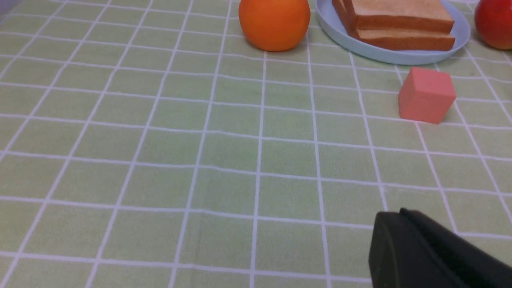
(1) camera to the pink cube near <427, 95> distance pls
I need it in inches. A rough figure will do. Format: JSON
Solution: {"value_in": 13}
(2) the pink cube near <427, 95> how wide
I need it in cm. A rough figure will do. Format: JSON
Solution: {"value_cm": 5}
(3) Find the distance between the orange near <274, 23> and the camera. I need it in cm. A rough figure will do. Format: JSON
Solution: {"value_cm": 36}
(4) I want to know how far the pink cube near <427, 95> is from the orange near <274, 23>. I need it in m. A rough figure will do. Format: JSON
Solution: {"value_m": 0.16}
